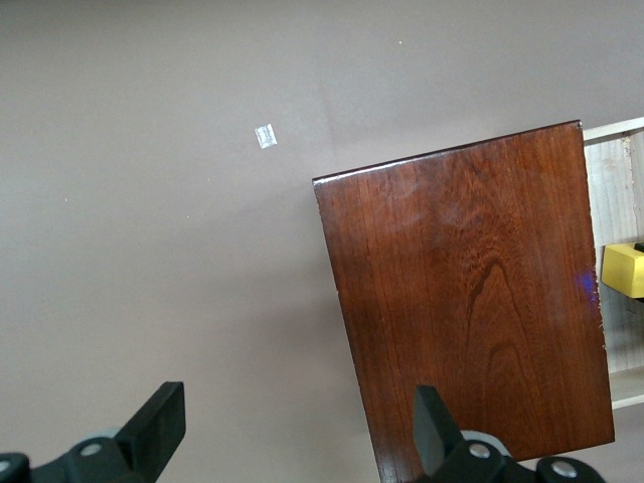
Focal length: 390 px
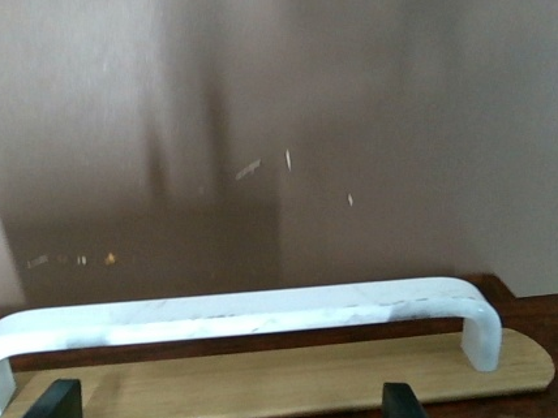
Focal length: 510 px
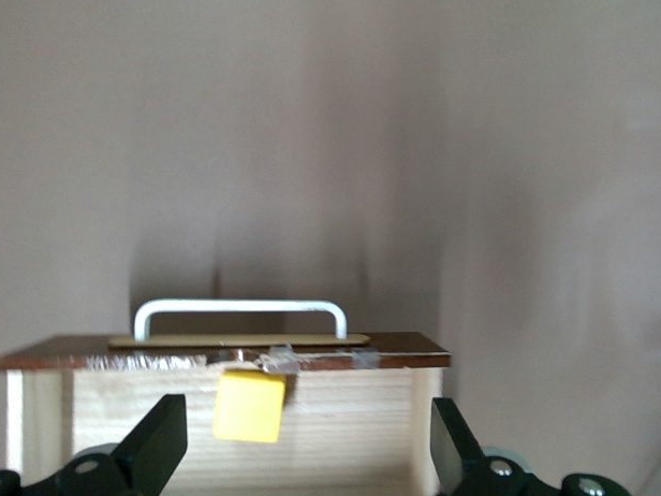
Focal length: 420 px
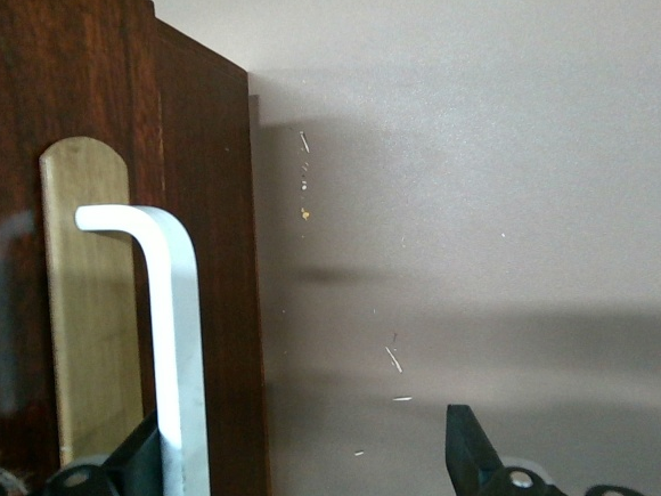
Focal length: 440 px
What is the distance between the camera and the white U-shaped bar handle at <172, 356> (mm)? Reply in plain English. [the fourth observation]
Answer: Along the camera's viewing axis, the white U-shaped bar handle at <172, 356> is 123 millimeters out.
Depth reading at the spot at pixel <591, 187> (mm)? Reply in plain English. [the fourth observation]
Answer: From where the picture was taken, the spot at pixel <591, 187> is about 217 millimeters away.
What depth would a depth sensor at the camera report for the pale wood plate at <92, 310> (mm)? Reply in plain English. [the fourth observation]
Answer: Along the camera's viewing axis, the pale wood plate at <92, 310> is 142 millimeters out.
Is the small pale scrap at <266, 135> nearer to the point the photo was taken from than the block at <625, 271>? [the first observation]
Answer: No
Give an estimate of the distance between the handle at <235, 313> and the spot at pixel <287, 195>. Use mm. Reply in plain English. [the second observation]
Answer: The distance separating the handle at <235, 313> and the spot at pixel <287, 195> is roughly 143 millimeters.
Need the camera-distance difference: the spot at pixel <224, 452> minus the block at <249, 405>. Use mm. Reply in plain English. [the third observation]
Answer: The extra depth of the spot at pixel <224, 452> over the block at <249, 405> is 50 millimeters.
